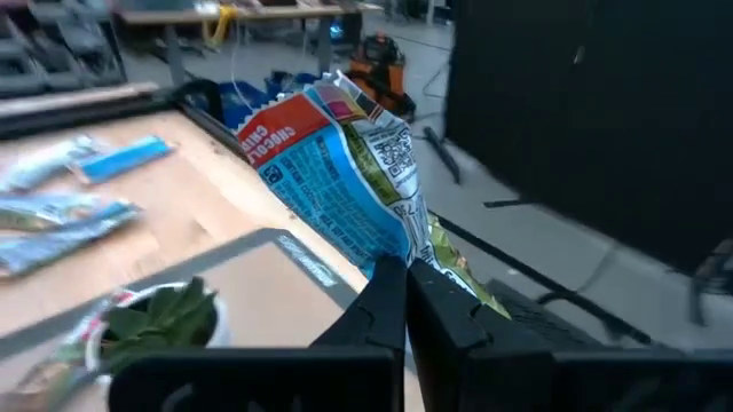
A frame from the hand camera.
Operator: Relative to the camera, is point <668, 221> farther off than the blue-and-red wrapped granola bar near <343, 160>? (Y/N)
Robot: Y.
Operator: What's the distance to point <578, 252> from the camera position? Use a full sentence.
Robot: The camera depth at point <578, 252> is 174.3 cm.
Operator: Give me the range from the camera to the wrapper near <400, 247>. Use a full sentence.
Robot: Seen from the camera, the wrapper near <400, 247> lies at a depth of 10.5 cm.
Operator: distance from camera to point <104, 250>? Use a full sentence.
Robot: Point <104, 250> has a depth from the camera of 37.9 cm.
